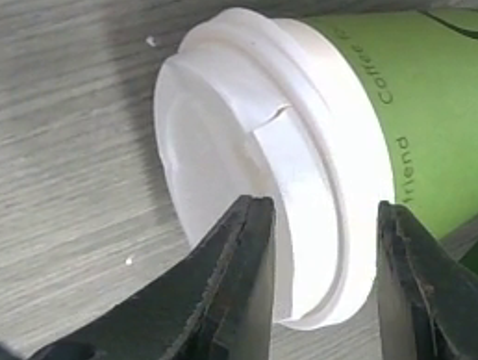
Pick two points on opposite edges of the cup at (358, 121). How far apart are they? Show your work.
Physical size: about 7.3 cm
Edge pixels: (280, 19), (443, 232)
Size in pixels = sqrt((443 - 280)^2 + (232 - 19)^2) = 268 px
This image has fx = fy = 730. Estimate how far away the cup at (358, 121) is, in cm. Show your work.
Distance from the camera = focal length * physical size / size in pixels = 730 * 7.3 / 268 = 19.9 cm
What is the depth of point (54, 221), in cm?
22.3
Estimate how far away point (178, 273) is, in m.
0.10
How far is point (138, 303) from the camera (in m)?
0.09
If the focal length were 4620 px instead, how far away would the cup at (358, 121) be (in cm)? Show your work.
Distance from the camera = focal length * physical size / size in pixels = 4620 * 7.3 / 268 = 125.8 cm
